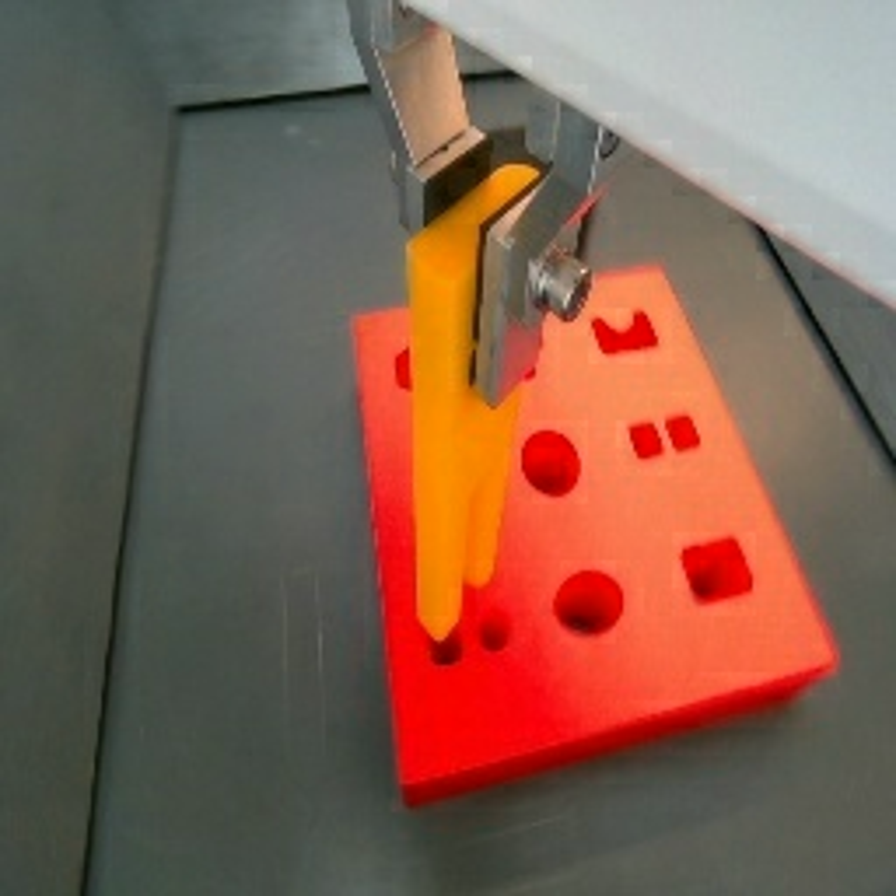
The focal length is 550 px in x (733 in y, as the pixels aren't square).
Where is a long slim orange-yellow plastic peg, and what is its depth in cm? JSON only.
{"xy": [463, 446], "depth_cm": 15.8}
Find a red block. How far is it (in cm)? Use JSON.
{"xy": [631, 596], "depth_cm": 29.2}
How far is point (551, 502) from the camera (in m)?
0.317
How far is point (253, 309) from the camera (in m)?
0.447
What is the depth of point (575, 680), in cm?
27.3
